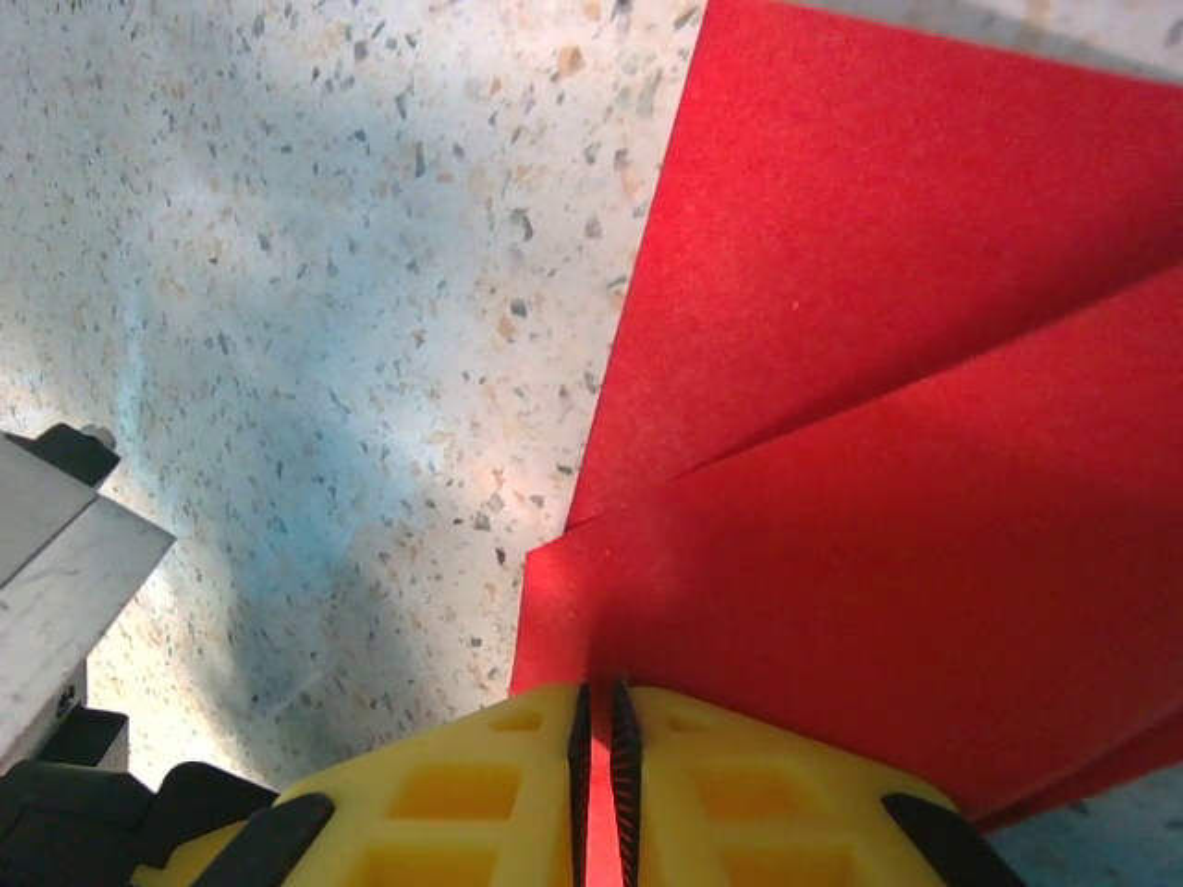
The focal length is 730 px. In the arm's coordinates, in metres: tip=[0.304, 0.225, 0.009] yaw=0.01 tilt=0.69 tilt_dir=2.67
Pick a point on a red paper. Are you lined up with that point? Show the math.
Red paper: at (926, 583)
Spot straight below the gripper: (604, 719)
Offset right in the image: about 0.038 m
Offset up in the image: about 0.028 m
Image right, in the arm's axes = (cos(yaw), sin(yaw)) = (cos(0.01), sin(0.01)) = (1.000, 0.010)
Image up, in the arm's axes = (-sin(yaw), cos(yaw)) = (-0.010, 1.000)
Move = offset right * image right + offset up * image up = 0.038 * (1.000, 0.010) + 0.028 * (-0.010, 1.000) = (0.038, 0.028) m
Goal = tip + move = (0.304, 0.225) + (0.038, 0.028) = (0.342, 0.253) m
Distance to move = sqrt(0.038^2 + 0.028^2) = 0.047 m
Lined up (within 0.02 m)? 0.047 >= 0.02, so no
